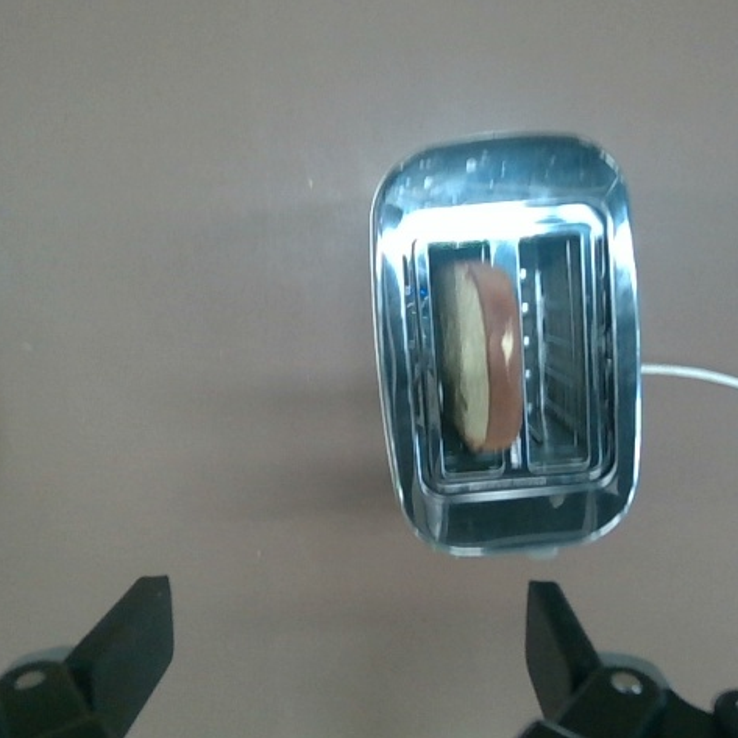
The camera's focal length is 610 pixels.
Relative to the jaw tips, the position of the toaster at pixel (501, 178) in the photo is higher.
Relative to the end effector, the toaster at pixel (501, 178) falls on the right.
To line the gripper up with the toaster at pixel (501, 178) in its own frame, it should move 0.073 m to the right and 0.150 m up.
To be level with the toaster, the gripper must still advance 0.198 m.
